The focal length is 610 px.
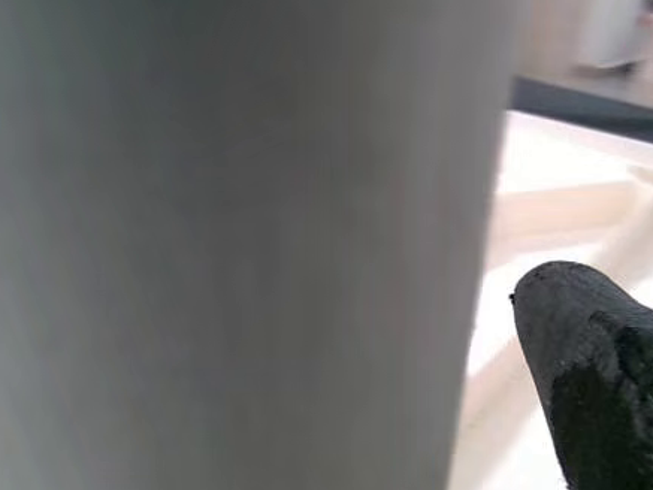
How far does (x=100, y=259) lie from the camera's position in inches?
1.60

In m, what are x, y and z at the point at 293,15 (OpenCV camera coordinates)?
(-0.002, -0.014, 0.036)

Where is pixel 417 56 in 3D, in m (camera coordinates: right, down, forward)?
(0.006, -0.013, 0.041)

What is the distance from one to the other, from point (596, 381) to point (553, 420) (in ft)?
0.037

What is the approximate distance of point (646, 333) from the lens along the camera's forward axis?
7.3 centimetres

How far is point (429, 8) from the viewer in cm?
4.0

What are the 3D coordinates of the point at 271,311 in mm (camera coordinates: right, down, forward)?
(-4, 5, 45)

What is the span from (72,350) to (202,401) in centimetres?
1.1

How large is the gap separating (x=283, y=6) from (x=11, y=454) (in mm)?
42

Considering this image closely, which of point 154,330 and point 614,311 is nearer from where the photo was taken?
point 154,330

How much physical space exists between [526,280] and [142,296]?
74 mm

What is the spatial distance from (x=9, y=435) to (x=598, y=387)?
6.2cm

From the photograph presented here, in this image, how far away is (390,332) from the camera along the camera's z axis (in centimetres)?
5.1

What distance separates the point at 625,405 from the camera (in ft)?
0.223

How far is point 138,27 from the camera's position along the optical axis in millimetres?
35

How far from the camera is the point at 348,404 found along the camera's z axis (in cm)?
5.3

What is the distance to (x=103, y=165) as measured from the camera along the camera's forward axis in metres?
0.038

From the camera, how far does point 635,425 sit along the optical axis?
66 millimetres

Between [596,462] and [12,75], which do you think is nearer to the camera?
[12,75]
